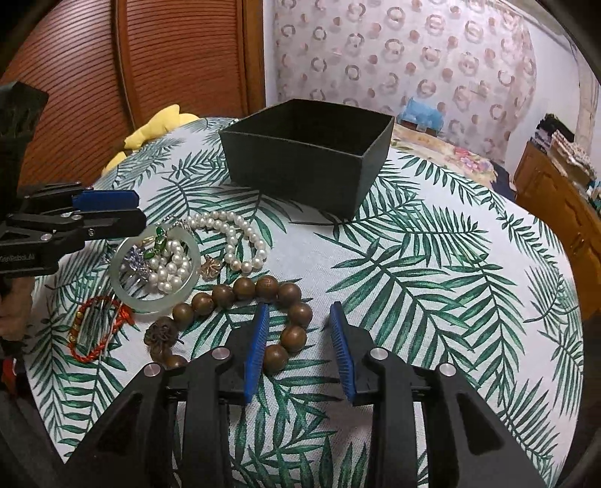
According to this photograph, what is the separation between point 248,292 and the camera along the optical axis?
0.130m

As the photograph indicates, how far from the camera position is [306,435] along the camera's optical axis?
87 mm

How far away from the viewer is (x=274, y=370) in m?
0.106

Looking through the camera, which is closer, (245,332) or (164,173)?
(245,332)

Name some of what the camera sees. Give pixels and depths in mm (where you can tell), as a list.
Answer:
- black open box (308, 158): 154 mm
- red cord bracelet (98, 327)
- pale green bangle (156, 270)
- brown wooden bead bracelet (266, 286)
- pearl necklace (233, 240)

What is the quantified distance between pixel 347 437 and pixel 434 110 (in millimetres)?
2095

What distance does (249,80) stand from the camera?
1091mm

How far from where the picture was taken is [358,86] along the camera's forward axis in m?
1.560

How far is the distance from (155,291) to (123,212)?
2.34 inches

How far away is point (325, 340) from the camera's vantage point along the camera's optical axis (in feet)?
0.394

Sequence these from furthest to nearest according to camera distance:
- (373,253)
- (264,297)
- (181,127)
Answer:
(181,127), (373,253), (264,297)

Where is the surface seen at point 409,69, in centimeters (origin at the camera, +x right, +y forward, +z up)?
(87.5, 125.3, 147.0)

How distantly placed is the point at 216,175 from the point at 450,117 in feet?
6.600

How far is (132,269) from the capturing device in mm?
132

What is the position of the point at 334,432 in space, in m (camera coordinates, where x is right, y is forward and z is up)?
(0.017, 0.087, -0.088)

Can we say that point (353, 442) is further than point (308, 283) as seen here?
No

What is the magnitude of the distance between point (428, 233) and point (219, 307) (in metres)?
0.167

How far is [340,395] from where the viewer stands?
3.93 inches
